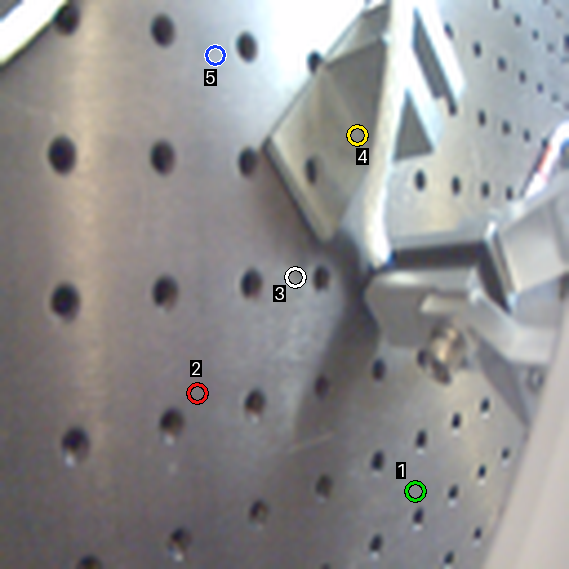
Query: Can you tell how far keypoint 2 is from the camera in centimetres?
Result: The depth is 11.4 cm.
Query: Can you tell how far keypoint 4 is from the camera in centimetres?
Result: Its depth is about 14.0 cm.
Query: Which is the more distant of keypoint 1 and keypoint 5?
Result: Keypoint 1 is the more distant one.
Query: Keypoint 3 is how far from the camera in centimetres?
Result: Looks like 13.1 cm.
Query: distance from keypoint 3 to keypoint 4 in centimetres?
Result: Estimated: 3.9 cm.
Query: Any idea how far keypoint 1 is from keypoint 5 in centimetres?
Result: Roughly 13.5 cm in a straight line.
